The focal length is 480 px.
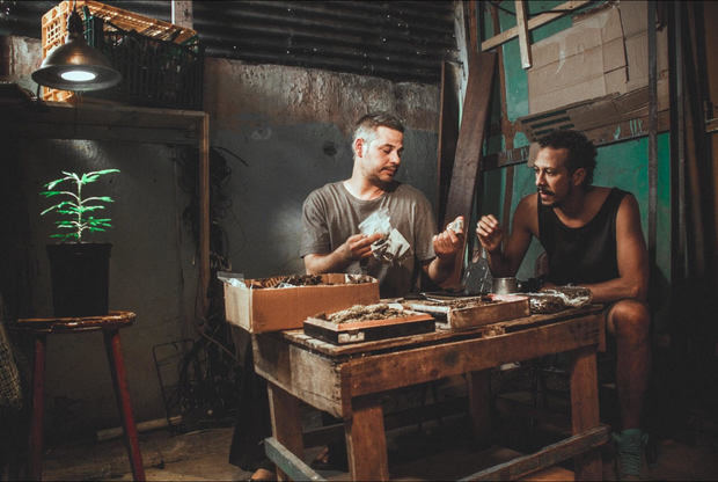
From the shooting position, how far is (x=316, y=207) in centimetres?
305

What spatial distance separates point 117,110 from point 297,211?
151 centimetres

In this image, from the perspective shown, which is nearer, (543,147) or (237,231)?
(543,147)

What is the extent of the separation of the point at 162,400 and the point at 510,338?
9.02 ft

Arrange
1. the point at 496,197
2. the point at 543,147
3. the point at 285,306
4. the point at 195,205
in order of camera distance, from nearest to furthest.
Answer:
the point at 285,306 → the point at 543,147 → the point at 195,205 → the point at 496,197

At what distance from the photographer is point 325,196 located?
10.2 ft

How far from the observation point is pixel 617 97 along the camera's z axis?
343 cm

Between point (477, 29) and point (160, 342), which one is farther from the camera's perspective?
point (477, 29)

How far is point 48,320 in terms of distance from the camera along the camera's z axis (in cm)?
198

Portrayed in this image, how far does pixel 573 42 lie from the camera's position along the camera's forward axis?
373 cm

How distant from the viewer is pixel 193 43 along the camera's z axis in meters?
3.32

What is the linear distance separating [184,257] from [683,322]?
341cm

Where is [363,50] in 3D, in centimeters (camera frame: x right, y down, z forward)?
(4, -172, 431)

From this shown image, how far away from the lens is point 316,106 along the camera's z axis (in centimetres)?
410

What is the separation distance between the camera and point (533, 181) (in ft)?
13.3

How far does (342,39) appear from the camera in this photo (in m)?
4.22

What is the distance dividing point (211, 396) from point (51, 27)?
105 inches

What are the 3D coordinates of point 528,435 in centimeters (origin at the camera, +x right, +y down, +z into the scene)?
(102, 116, 287)

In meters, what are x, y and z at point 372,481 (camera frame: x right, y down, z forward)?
(0.04, 0.75, 1.49)

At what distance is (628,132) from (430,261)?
1733mm

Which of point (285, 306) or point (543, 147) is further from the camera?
point (543, 147)

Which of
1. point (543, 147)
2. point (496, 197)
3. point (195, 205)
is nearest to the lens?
point (543, 147)

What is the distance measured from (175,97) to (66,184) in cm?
93
